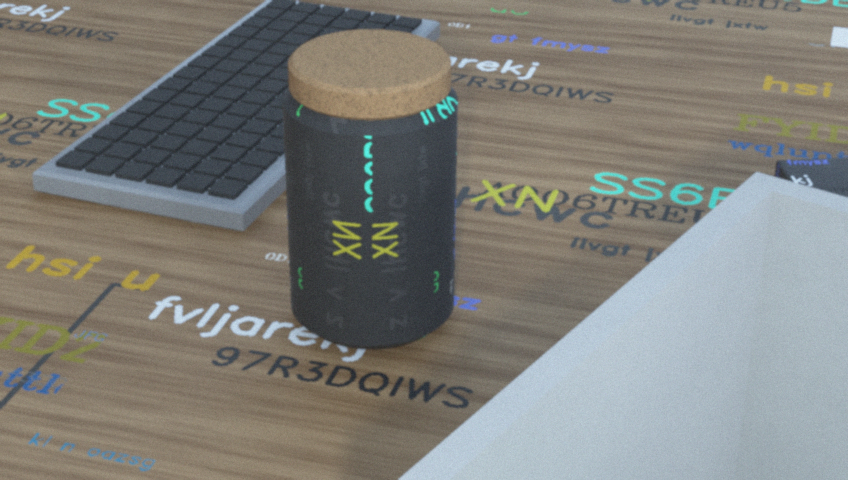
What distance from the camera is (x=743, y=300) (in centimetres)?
50.0

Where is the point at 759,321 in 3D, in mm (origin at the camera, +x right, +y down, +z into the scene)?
(113, 27, 515)

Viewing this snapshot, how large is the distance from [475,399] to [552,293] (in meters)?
0.101

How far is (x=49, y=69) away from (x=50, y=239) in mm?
236

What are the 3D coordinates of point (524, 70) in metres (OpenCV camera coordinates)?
(0.067, -0.112, 1.016)

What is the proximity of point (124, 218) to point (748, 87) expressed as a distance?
1.363 ft

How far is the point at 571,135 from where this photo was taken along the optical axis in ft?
3.044

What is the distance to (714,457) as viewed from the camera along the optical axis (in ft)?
1.714

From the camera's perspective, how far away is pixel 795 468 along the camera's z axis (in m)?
0.531

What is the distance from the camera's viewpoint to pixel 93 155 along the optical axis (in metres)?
0.860

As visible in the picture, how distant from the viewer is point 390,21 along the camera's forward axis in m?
1.047

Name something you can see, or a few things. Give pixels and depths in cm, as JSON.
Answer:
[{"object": "jar", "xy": [371, 187], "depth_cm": 67.1}]

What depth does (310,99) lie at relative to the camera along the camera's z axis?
66.5 cm

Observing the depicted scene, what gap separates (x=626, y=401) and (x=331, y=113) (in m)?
0.262

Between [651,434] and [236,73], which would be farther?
[236,73]

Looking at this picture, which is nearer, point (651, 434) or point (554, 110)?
point (651, 434)

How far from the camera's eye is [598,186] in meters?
0.869

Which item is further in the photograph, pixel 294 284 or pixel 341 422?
pixel 294 284
